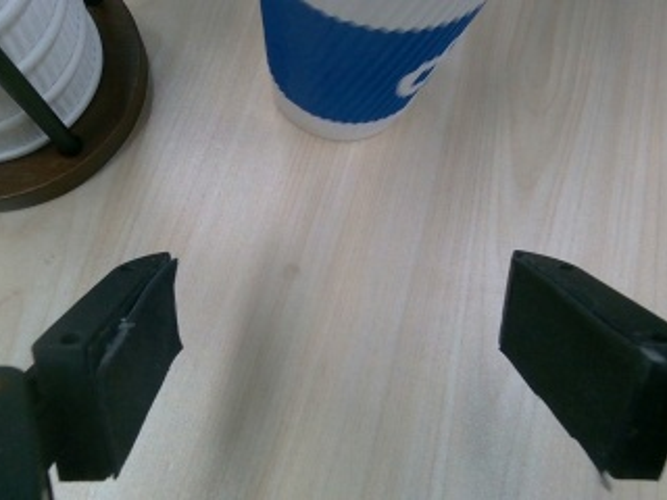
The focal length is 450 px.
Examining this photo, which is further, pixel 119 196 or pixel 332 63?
pixel 119 196

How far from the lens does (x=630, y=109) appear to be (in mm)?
210

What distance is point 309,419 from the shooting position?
15.1cm

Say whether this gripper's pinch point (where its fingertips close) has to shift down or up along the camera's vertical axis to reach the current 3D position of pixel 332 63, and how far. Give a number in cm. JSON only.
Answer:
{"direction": "up", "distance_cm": 6.0}

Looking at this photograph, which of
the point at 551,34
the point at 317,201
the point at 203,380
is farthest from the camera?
the point at 551,34

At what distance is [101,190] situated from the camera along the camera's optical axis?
0.160 metres

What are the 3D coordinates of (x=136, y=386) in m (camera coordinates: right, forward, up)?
(-0.034, 0.076, -0.024)

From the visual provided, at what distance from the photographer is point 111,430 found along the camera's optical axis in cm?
6.7

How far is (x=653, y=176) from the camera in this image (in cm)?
20.1

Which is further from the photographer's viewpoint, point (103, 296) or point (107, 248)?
point (107, 248)

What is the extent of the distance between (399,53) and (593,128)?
124 millimetres

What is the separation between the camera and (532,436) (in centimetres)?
16.2

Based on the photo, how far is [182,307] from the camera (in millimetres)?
154

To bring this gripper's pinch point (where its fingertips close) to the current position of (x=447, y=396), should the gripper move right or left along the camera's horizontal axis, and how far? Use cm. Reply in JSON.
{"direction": "right", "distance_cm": 3.9}

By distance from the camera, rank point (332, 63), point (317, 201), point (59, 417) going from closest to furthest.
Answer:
1. point (59, 417)
2. point (332, 63)
3. point (317, 201)

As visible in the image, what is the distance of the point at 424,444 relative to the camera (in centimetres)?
15.5

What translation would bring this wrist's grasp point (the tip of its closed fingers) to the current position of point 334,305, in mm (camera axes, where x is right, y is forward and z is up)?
(0, 49, -12)

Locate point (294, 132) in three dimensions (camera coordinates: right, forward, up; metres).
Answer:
(-0.016, 0.180, 0.047)

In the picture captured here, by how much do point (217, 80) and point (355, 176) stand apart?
6.9 cm

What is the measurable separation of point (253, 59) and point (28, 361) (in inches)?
5.59

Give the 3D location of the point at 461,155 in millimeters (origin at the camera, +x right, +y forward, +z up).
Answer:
(52, 189, 39)

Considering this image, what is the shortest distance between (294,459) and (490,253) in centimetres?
10.4

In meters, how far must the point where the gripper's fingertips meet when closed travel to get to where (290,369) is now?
0.055

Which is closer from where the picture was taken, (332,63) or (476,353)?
(332,63)

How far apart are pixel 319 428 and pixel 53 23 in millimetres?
150

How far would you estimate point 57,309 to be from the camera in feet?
0.481

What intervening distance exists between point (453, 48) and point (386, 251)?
3.95 inches
